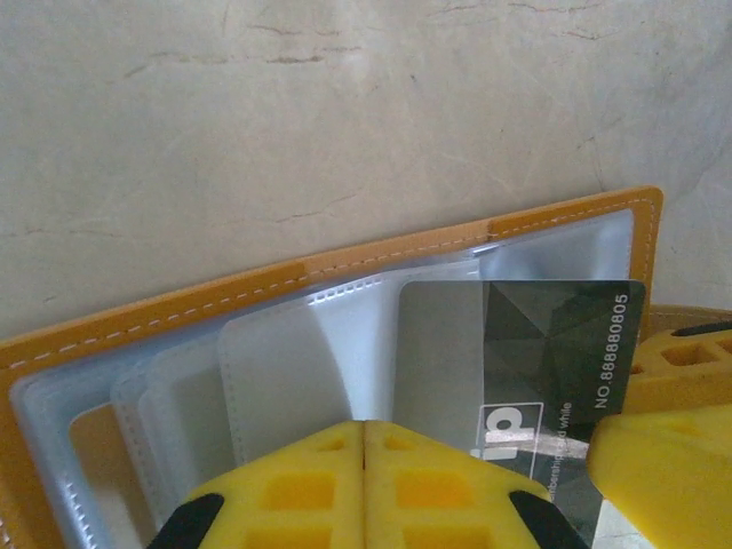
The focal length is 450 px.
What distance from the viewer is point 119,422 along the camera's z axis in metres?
0.073

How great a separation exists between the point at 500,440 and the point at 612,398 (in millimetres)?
25

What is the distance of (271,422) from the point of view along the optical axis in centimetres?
8.5

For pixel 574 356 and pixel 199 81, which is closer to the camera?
pixel 199 81

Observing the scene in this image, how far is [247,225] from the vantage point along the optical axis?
81 mm

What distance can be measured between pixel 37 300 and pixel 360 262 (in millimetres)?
55

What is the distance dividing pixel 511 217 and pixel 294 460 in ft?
0.238

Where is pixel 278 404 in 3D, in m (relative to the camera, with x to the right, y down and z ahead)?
(-0.015, 0.024, 0.085)

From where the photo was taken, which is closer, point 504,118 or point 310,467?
point 310,467

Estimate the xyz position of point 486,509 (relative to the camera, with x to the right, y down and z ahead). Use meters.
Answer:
(0.017, 0.031, 0.059)

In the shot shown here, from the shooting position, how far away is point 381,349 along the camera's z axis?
9.3 centimetres

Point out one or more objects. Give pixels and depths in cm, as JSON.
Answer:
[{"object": "dark card", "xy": [561, 343], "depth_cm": 9.1}, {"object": "table", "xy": [343, 103], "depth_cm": 8.3}, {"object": "card holder", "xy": [286, 280], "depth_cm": 8.5}]

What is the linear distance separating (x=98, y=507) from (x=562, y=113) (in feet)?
0.414

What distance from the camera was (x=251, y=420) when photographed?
8.3cm

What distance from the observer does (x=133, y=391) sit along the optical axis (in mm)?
73

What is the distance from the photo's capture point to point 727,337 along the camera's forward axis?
0.357 feet

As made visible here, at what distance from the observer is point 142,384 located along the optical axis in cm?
7.4
